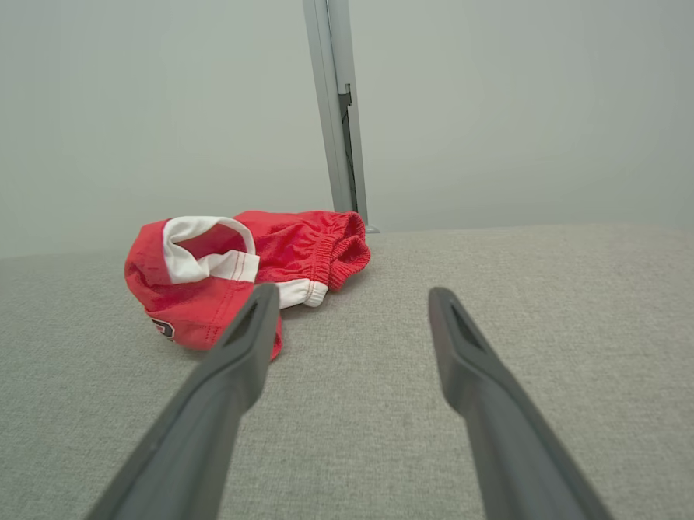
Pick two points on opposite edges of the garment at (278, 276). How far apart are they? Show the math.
Actual size ≈ 16.5 cm
Edges: (129, 288), (359, 270)
Apparent size = √((359 − 129)² + (288 − 270)²) = 231 px
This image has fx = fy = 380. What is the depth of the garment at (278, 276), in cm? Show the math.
Distance = focal length × actual size / apparent size = 380 × 16.5 / 231 = 27.1 cm
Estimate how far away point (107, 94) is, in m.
0.66
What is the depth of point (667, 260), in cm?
32.6
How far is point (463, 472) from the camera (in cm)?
18.3
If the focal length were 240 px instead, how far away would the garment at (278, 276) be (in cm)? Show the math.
Distance = focal length × actual size / apparent size = 240 × 16.5 / 231 = 17.1 cm
